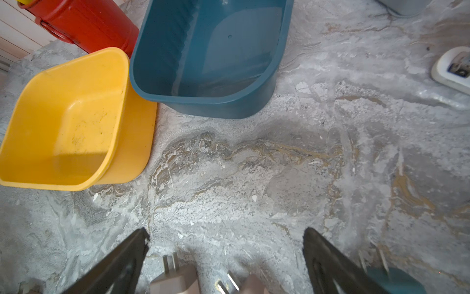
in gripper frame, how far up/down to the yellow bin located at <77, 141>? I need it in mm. Down 38 mm.
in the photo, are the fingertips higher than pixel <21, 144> No.
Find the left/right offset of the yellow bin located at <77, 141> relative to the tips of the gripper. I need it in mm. Left 271 mm.
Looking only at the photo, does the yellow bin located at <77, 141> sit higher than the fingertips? Yes.
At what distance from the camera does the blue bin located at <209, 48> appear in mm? Roughly 239 mm.
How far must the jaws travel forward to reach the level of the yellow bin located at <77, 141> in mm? Roughly 202 mm.
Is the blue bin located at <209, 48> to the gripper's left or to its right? Left.
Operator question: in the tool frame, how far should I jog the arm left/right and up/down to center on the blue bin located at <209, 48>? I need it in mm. Left 28 mm and up 99 mm.
